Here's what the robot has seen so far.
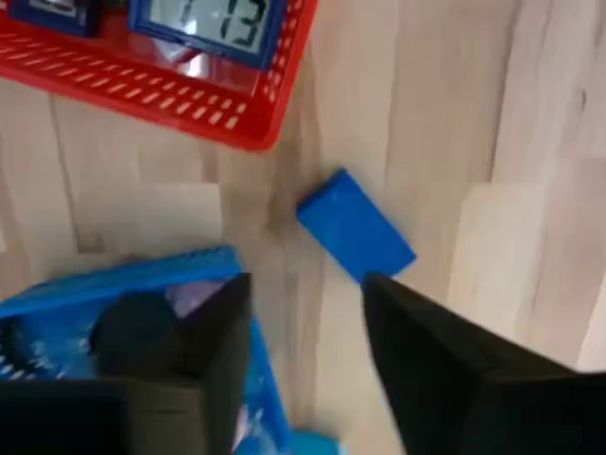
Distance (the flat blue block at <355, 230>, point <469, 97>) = 8.8 centimetres
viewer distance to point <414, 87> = 21.1 centimetres
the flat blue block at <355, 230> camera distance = 22.4 centimetres
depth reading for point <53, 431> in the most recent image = 3.5 centimetres
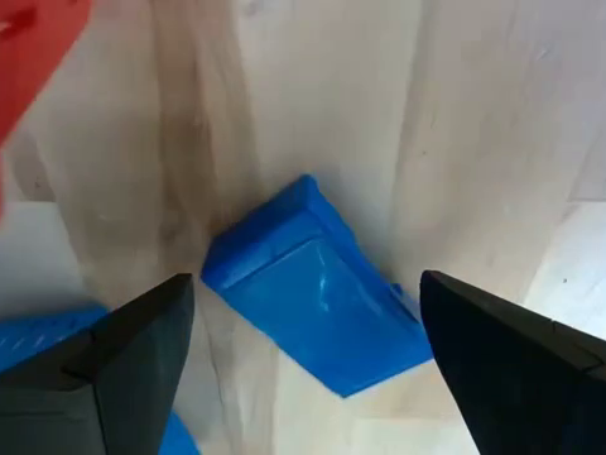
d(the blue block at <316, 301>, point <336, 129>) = 4.3 centimetres
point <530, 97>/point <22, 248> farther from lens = point <22, 248>
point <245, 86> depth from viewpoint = 9.5 centimetres
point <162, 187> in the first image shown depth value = 22.6 centimetres
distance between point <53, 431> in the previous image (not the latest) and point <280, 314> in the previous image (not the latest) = 22.6 centimetres
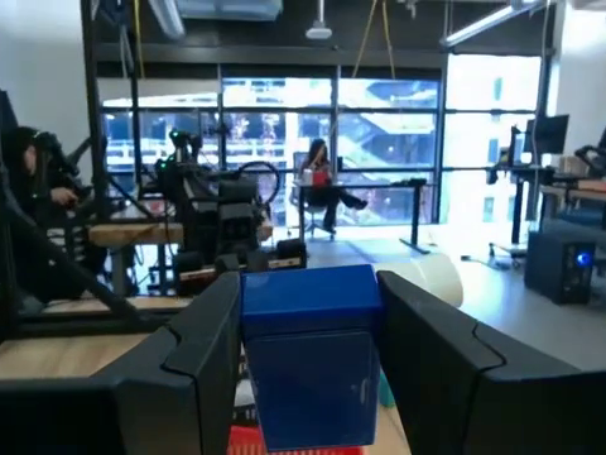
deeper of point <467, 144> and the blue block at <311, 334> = point <467, 144>
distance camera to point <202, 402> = 6.5 centimetres
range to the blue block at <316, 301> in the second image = 10.6 centimetres
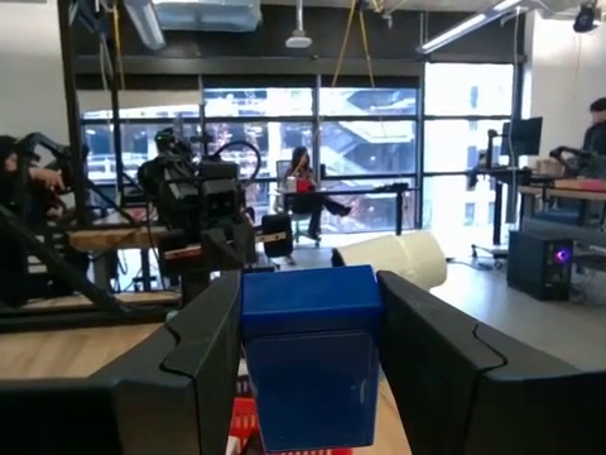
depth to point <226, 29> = 412.6 centimetres
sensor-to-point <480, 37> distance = 470.7 centimetres
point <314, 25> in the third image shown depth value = 401.9 centimetres
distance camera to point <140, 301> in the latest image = 76.8 centimetres
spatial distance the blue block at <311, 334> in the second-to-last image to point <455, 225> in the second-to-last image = 485.5 centimetres
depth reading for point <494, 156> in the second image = 10.6 centimetres
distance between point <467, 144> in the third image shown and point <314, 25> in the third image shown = 211.1 centimetres
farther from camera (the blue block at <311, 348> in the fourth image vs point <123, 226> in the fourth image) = point <123, 226> in the fourth image
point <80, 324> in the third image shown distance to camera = 71.2 centimetres
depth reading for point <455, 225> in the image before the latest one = 465.8 centimetres
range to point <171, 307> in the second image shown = 8.6 centimetres
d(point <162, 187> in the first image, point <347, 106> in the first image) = 11.0 centimetres
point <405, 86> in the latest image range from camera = 460.5 centimetres
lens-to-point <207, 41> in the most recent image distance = 414.5 centimetres
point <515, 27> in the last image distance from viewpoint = 476.0 centimetres
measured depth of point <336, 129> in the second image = 10.2 centimetres
